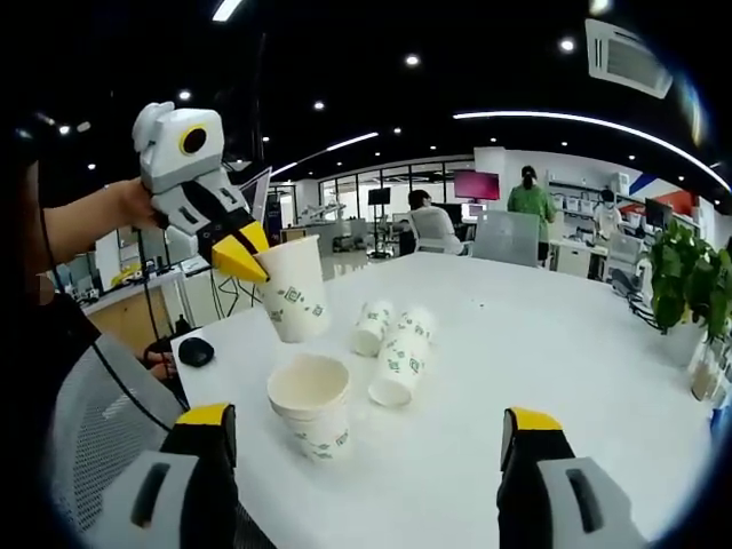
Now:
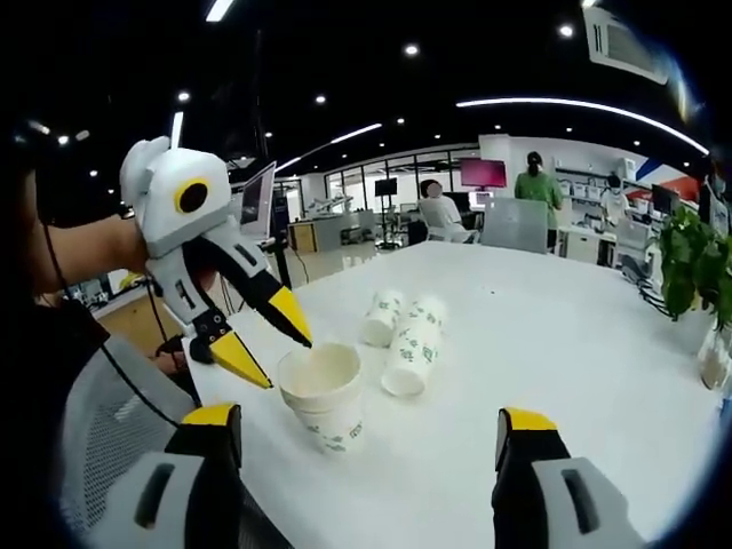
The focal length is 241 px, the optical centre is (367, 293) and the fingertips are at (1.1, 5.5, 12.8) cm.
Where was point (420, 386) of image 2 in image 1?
[407, 396]
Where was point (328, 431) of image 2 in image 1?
[315, 439]
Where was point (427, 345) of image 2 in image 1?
[414, 356]
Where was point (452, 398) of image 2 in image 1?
[439, 408]
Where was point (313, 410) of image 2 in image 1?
[301, 417]
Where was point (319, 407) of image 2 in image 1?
[306, 415]
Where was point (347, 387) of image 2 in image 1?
[333, 395]
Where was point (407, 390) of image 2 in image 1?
[394, 400]
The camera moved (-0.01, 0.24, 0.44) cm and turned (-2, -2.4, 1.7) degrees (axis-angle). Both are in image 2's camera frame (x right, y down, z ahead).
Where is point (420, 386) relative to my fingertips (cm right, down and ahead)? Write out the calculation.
Match in image 1: (407, 396)
Lens distortion: small
With the camera's turn undone = (407, 396) rotated by (2, 2.4, -1.7) degrees = (420, 386)
Shift in x = 420 − 420 = 0 px, too small to triangulate
Depth by eye ≈ 25.3 cm
Right of the camera ≈ 5.9 cm
Down from the camera ≈ 10.4 cm
From the fingertips = (right, down, depth) − fingertips = (5.9, 10.4, 25.3) − (1.1, 5.5, 12.8) = (4.8, 4.9, 12.5) cm
Between the fingers? no
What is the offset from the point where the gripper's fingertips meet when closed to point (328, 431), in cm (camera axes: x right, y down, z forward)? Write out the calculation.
Match in image 1: (315, 439)
Lens distortion: too large to triangulate
Depth by eye ≈ 17.7 cm
Right of the camera ≈ -3.3 cm
Down from the camera ≈ 11.6 cm
From the fingertips = (right, down, depth) − fingertips = (-3.3, 11.6, 17.7) − (1.1, 5.5, 12.8) = (-4.4, 6.1, 4.9) cm
Between the fingers? no
